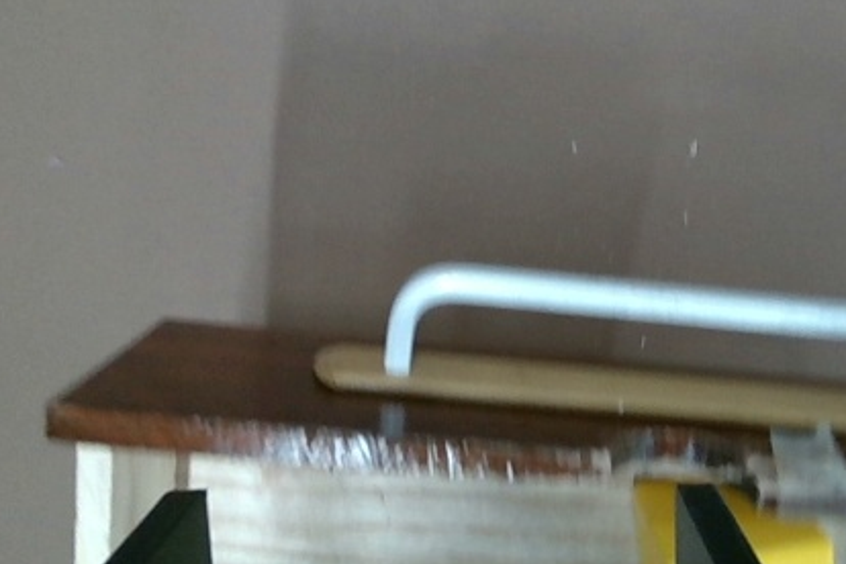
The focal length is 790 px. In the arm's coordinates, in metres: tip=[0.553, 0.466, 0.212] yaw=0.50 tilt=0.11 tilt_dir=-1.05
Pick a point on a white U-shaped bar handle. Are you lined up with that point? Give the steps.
White U-shaped bar handle: at (442, 285)
Spot straight below the gripper: (451, 410)
Offset right in the image: about -0.004 m
Offset up in the image: about 0.025 m
Image right, in the arm's axes = (cos(yaw), sin(yaw)) = (cos(0.50), sin(0.50)) = (0.878, 0.479)
Image up, in the arm's axes = (-sin(yaw), cos(yaw)) = (-0.479, 0.878)
Move = offset right * image right + offset up * image up = -0.004 * (0.878, 0.479) + 0.025 * (-0.479, 0.878) = (-0.015, 0.020) m
Goal = tip + move = (0.553, 0.466) + (-0.015, 0.020) = (0.538, 0.486) m
Length of the move = sqrt((-0.015)^2 + 0.020^2) = 0.025 m
Lined up (within 0.02 m)? 0.025 >= 0.02, so no
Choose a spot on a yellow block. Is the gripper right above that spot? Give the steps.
Yellow block: at (787, 546)
Spot straight below the gripper: (451, 410)
Offset right in the image: about 0.094 m
Offset up in the image: about -0.050 m
Image right, in the arm's axes = (cos(yaw), sin(yaw)) = (cos(0.50), sin(0.50)) = (0.878, 0.479)
Image up, in the arm's axes = (-sin(yaw), cos(yaw)) = (-0.479, 0.878)
Move = offset right * image right + offset up * image up = 0.094 * (0.878, 0.479) + (-0.050) * (-0.479, 0.878) = (0.106, 0.001) m
Goal = tip + move = (0.553, 0.466) + (0.106, 0.001) = (0.659, 0.467) m
Length of the move = sqrt(0.106^2 + 0.001^2) = 0.106 m
Lined up (within 0.02 m)? 0.106 >= 0.02, so no
